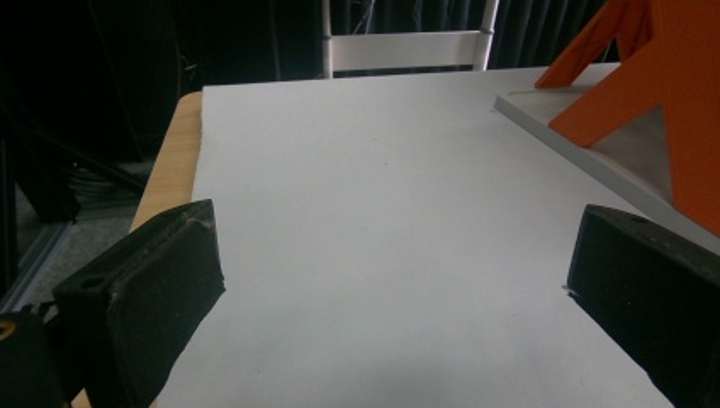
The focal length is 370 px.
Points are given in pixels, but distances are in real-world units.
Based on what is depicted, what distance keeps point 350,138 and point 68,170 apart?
133.0 centimetres

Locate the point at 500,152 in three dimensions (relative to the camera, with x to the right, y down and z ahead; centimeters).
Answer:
(10.4, -3.9, 27.3)

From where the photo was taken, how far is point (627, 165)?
0.235m

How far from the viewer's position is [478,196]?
0.748ft

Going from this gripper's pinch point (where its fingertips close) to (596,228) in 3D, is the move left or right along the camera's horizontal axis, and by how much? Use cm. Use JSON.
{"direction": "right", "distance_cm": 4.6}

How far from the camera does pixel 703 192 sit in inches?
7.20

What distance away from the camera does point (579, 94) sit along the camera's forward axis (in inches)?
13.29

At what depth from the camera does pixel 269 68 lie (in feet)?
5.280

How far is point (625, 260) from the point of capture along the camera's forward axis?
0.078 meters

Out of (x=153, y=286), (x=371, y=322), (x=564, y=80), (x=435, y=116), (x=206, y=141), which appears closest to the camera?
(x=153, y=286)

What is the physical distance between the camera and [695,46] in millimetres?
178

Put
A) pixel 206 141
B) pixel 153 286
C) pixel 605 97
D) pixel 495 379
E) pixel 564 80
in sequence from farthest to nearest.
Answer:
pixel 564 80
pixel 206 141
pixel 605 97
pixel 495 379
pixel 153 286

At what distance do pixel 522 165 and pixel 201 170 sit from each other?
22.2cm

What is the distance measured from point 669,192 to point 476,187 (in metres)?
0.107

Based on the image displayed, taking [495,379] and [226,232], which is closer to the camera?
[495,379]

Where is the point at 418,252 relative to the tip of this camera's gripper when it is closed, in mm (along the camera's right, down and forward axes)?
(20, 17, 75)

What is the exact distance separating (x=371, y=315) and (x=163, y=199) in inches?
7.04

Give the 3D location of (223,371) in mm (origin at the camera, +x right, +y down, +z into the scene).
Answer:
(-51, 63, 137)

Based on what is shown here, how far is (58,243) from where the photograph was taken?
107.9 cm

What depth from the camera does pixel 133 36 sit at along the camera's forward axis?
46.77 inches

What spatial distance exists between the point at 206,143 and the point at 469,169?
199mm

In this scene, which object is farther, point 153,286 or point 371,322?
point 371,322

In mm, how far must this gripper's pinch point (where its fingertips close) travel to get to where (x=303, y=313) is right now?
69

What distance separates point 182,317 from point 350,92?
32.8 centimetres

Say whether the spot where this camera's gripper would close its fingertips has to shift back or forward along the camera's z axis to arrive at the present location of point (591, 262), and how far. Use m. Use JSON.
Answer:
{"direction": "back", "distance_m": 0.026}

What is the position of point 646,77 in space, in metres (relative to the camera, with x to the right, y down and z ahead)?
(0.158, -0.070, 0.202)

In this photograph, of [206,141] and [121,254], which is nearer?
[121,254]
